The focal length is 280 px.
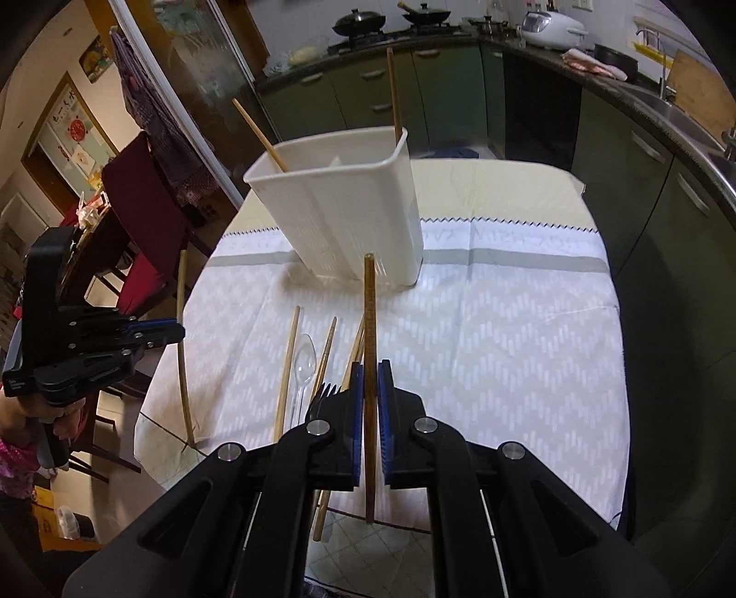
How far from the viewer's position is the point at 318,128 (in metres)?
1.465

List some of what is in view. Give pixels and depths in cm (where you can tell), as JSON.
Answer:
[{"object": "tabletop", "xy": [528, 331], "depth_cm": 24.3}, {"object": "white rice cooker", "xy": [547, 30]}]

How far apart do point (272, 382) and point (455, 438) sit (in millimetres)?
256

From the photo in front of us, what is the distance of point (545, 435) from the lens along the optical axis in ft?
0.623

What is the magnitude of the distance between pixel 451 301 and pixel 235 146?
1258 millimetres

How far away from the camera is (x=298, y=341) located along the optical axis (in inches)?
12.12

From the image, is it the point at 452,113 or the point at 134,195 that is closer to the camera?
the point at 134,195

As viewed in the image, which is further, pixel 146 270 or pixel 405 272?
pixel 146 270

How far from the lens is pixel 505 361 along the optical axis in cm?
23.5

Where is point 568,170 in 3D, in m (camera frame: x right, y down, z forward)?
(0.759, -0.499, 0.771)

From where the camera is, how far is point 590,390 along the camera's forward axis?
0.193 metres

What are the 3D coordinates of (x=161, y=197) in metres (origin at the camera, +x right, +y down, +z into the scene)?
(-0.940, -0.494, 0.988)

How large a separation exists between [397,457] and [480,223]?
0.324 metres

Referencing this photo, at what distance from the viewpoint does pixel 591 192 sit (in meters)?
0.666

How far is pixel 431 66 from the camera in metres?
1.106

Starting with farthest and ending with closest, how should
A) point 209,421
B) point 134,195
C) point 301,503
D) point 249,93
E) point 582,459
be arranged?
point 249,93 > point 134,195 > point 209,421 > point 582,459 > point 301,503

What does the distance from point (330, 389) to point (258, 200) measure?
0.409 metres

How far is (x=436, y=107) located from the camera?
1.346 meters
